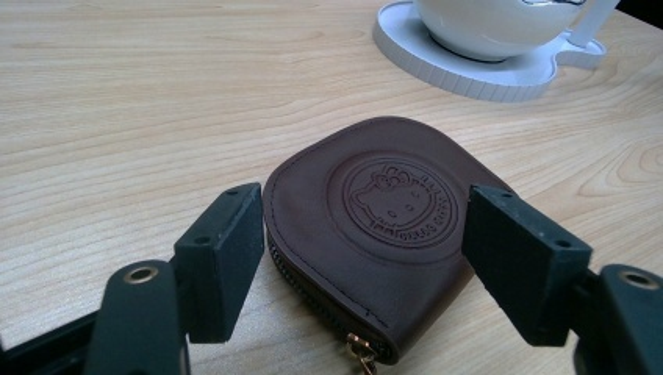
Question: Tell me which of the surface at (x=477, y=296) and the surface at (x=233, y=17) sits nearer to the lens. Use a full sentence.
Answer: Comparing how far the surface at (x=477, y=296) and the surface at (x=233, y=17) are from the camera, the nearer is the surface at (x=477, y=296).

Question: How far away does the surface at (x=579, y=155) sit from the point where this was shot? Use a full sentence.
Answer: Measured from the camera, the surface at (x=579, y=155) is 23.9 cm away.

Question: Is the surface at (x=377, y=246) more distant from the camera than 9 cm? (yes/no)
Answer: Yes

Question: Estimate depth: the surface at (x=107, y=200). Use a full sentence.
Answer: In camera coordinates, the surface at (x=107, y=200) has a depth of 15.0 cm.

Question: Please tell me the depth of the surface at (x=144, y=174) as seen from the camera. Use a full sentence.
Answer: Measured from the camera, the surface at (x=144, y=174) is 16.3 cm away.

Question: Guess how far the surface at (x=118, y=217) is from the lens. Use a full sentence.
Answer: The surface at (x=118, y=217) is at a depth of 14.5 cm.

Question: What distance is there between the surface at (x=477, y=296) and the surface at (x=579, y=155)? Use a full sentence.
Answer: The segment joining the surface at (x=477, y=296) and the surface at (x=579, y=155) has a length of 16.0 cm.

